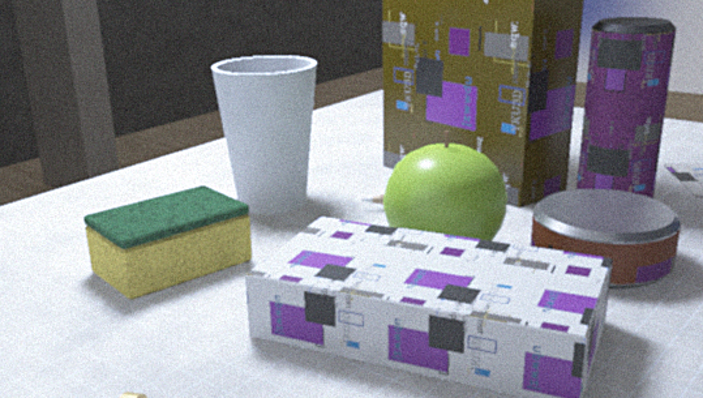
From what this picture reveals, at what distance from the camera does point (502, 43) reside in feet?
1.846

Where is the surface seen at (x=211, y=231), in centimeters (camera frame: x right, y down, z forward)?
(-8.6, 2.0, 47.6)

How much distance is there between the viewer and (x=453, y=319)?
35.5 cm

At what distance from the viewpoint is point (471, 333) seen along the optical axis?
1.160 ft

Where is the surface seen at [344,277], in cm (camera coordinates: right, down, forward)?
(-0.3, 3.9, 39.1)

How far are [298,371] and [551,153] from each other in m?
0.302

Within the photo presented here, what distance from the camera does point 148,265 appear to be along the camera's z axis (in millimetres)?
452

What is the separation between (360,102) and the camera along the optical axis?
3.073ft

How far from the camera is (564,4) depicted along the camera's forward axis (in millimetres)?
558

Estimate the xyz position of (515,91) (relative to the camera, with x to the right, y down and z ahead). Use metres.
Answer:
(0.116, -0.076, 0.564)

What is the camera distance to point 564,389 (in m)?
0.344

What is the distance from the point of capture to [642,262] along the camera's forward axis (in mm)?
449

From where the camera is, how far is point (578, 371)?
0.338 meters
